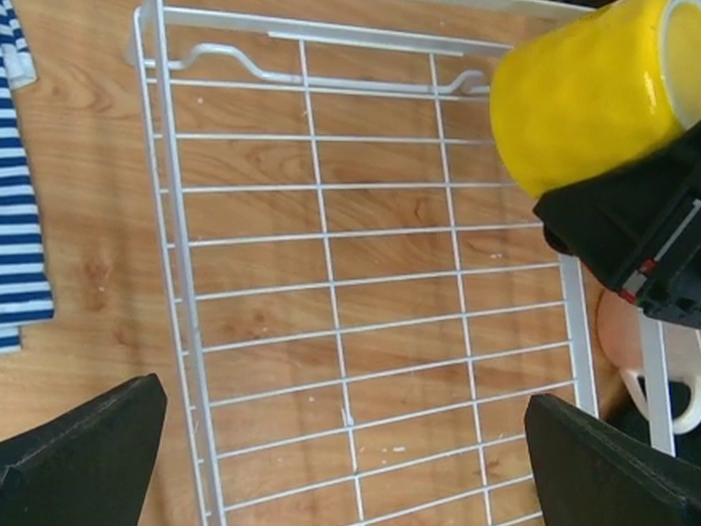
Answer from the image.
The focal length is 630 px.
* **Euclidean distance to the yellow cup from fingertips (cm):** 20.8
